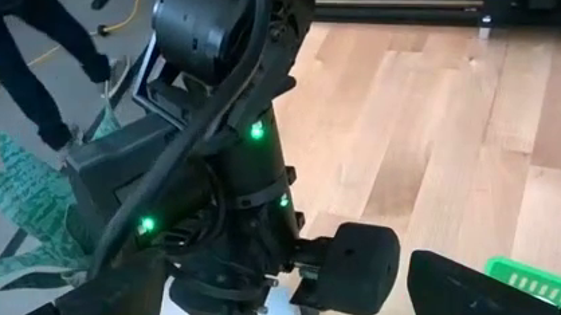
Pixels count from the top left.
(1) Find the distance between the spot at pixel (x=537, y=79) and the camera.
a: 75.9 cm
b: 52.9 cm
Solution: b
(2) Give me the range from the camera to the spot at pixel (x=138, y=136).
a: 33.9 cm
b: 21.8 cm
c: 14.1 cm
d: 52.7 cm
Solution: b
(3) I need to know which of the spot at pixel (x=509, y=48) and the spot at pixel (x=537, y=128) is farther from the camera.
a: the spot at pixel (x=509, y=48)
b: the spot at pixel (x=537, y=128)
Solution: a
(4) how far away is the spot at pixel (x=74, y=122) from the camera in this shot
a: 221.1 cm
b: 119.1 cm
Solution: a
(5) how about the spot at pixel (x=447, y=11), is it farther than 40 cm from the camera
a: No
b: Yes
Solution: b
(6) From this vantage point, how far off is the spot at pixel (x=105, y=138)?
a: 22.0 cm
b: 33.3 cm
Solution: a
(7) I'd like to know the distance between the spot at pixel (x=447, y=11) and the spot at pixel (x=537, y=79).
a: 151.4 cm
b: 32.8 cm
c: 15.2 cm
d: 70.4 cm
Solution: c
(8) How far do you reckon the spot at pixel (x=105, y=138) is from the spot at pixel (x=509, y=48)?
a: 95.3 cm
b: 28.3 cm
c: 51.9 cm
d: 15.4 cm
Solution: c
